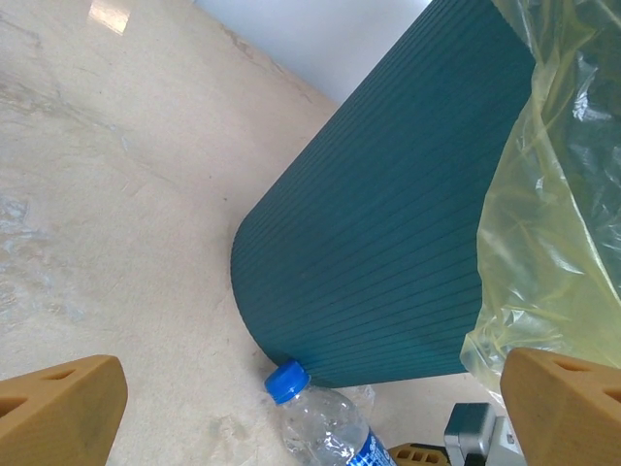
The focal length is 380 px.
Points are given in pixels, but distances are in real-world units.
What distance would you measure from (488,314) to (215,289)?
21.1 cm

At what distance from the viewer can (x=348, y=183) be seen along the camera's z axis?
8.13 inches

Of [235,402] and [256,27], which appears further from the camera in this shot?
[256,27]

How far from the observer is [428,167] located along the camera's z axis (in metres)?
0.166

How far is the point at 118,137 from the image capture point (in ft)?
1.034

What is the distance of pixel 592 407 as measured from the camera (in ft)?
0.208

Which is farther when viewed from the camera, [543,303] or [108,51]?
[108,51]

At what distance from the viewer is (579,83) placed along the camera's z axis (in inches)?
4.15

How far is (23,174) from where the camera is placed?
0.256m

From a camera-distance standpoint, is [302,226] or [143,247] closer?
[302,226]

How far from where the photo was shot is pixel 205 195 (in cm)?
34.3

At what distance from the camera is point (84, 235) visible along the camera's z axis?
26.3 cm

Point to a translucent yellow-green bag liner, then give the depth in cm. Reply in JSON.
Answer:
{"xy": [553, 194], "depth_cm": 12.1}

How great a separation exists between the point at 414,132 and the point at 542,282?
8.1 cm

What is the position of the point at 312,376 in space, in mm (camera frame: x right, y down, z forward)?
(5, 117, 304)

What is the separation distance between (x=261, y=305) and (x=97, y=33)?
0.977 feet

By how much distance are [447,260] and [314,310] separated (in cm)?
10.3

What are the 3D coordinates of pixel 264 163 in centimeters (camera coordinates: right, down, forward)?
(-4.6, -7.3, 41.1)
